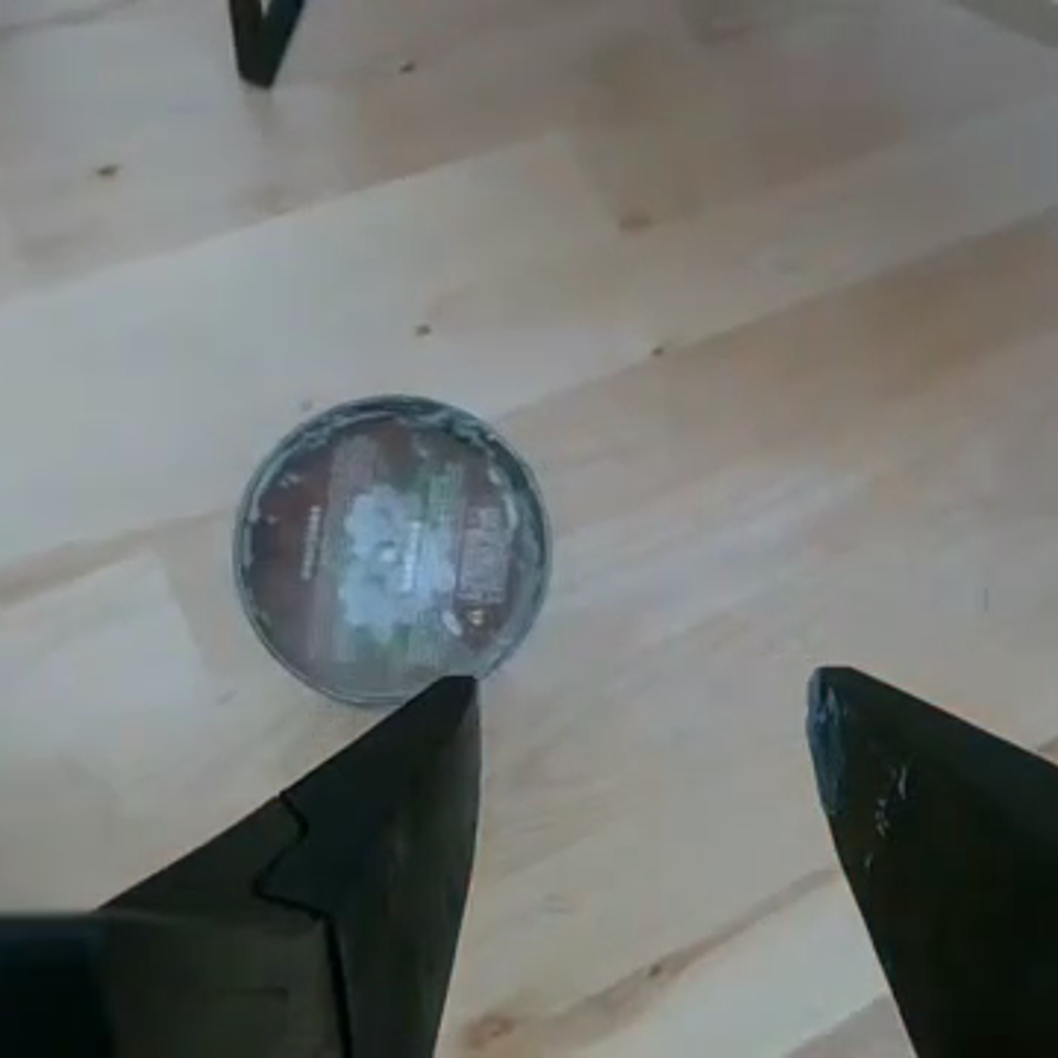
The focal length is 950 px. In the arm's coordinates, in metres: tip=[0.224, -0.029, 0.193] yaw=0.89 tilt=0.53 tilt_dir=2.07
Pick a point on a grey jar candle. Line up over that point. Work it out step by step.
Grey jar candle: pixel (392, 551)
Where the gripper would land: (447, 682)
Gap right in the image ≈ -0.023 m
Gap up in the image ≈ 0.033 m
Image right, in the arm's axes = (cos(yaw), sin(yaw)) = (cos(0.89), sin(0.89)) = (0.629, 0.777)
Image up, in the arm's axes = (-sin(yaw), cos(yaw)) = (-0.777, 0.629)
Move = gap right * image right + gap up * image up = -0.023 * (0.629, 0.777) + 0.033 * (-0.777, 0.629) = (-0.040, 0.003) m
New position = tip + move = (0.224, -0.029) + (-0.040, 0.003) = (0.184, -0.026) m
Distance to move = sqrt((-0.040)^2 + 0.003^2) = 0.040 m
Already lined up (within 0.02 m)? 0.040 >= 0.02, so no
